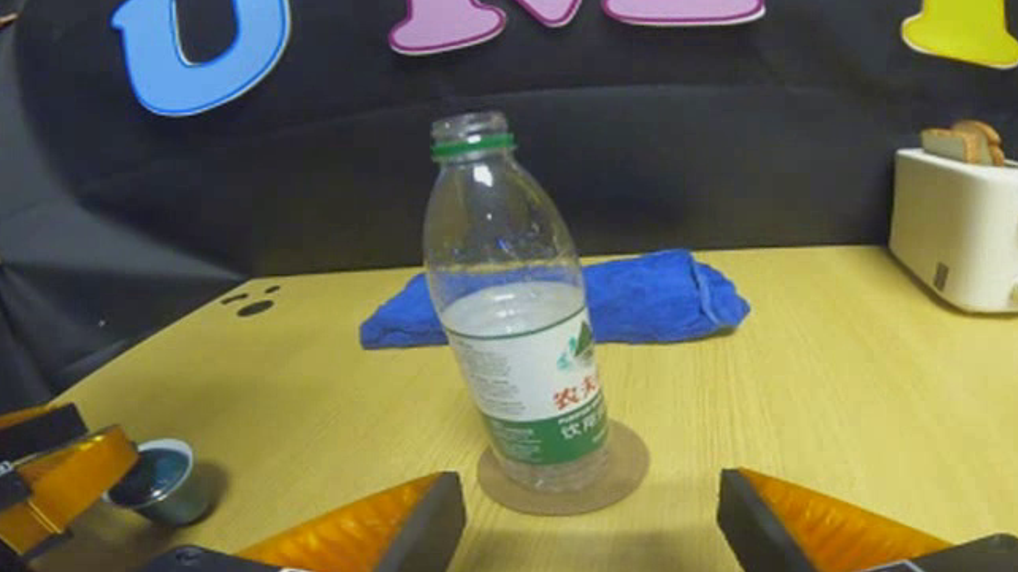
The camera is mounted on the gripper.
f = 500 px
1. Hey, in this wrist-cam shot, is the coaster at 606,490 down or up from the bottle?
Down.
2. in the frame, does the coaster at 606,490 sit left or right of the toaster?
Left.
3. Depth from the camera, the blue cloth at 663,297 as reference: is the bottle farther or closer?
Closer.
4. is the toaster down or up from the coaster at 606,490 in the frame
Up.
